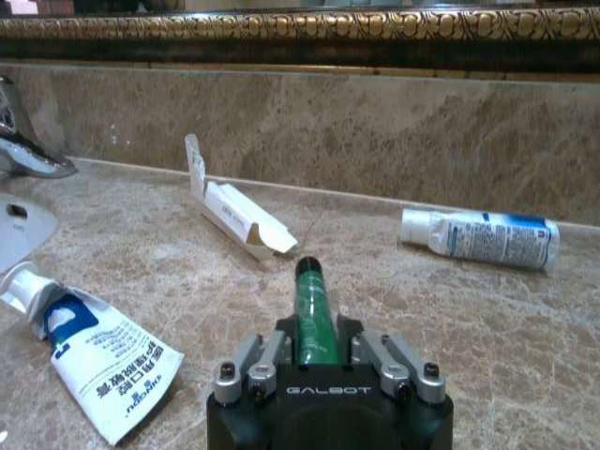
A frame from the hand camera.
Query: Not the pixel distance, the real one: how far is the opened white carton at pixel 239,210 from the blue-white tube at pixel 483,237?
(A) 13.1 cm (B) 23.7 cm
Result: B
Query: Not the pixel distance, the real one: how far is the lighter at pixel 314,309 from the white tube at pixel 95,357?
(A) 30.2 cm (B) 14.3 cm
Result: B
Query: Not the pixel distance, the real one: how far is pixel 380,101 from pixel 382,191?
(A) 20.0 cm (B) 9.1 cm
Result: B
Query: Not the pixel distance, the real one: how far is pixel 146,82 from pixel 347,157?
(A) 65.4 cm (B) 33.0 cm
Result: B
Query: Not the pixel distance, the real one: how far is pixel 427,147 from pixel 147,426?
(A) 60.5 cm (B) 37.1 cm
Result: B
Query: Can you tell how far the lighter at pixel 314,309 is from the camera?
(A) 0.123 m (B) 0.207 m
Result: B
